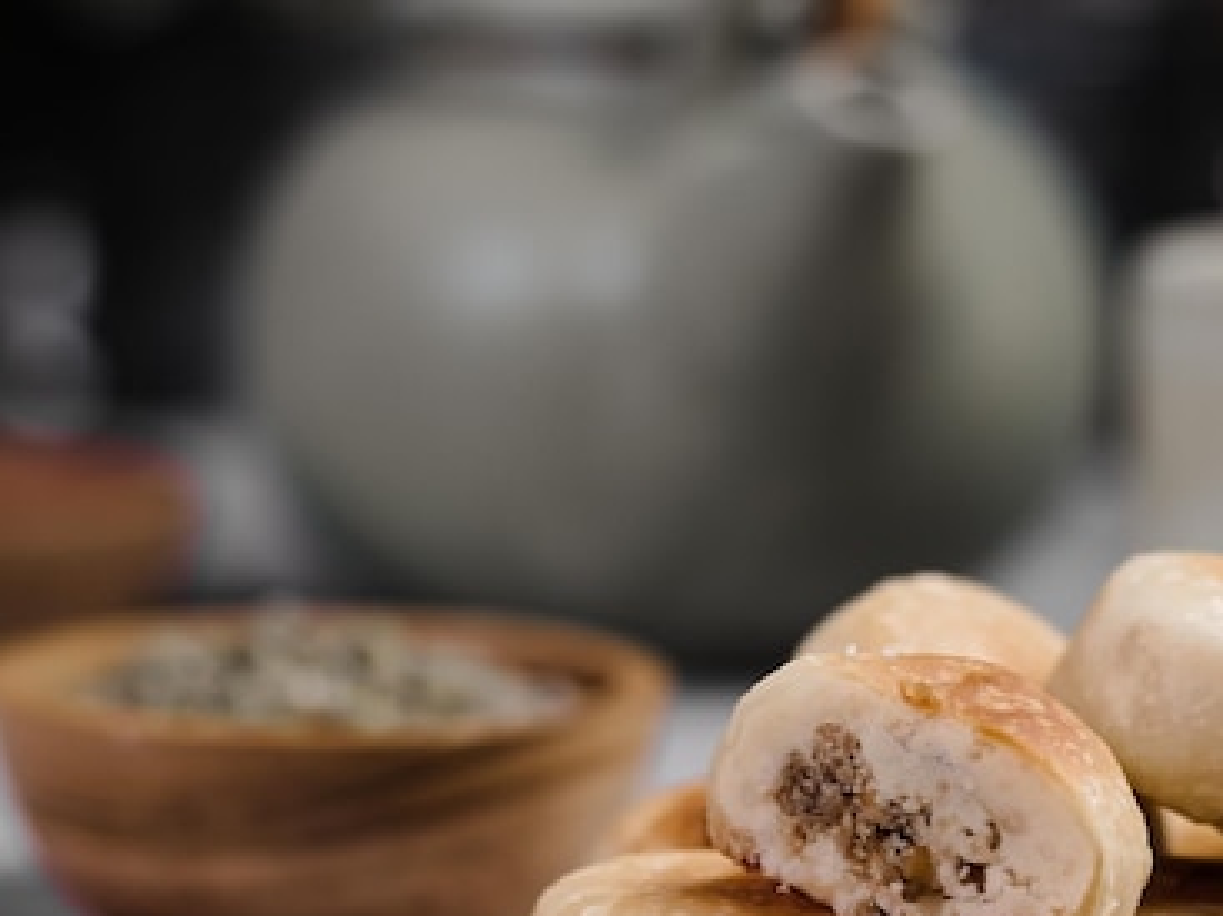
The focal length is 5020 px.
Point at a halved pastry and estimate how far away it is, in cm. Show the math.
Pixel: (934, 807)
Edges: (728, 731), (1144, 884)
Span in pixels = √((1144 − 728)² + (884 − 731)²) = 443 px
Physical span ≈ 4.4 cm
Distance = focal length × physical span / span in pixels = 5020 × 4.4 / 443 = 49.9 cm
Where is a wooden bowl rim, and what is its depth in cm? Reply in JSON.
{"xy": [504, 634], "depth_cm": 67.2}
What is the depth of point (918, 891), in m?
0.499
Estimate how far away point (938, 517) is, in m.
0.807
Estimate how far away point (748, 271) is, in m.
0.772
